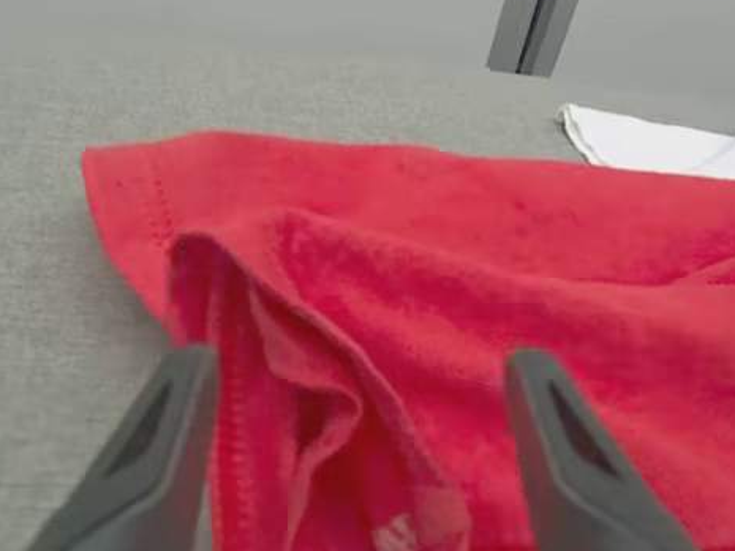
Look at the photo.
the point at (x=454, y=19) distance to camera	672 millimeters
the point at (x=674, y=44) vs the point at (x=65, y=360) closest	The point at (x=65, y=360)
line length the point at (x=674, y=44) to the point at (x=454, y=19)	209 millimeters
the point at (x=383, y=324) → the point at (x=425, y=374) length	13 millimeters
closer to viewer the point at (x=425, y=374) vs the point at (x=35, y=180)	The point at (x=425, y=374)
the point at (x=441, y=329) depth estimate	155 millimeters
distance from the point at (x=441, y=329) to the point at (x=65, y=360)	87 millimeters
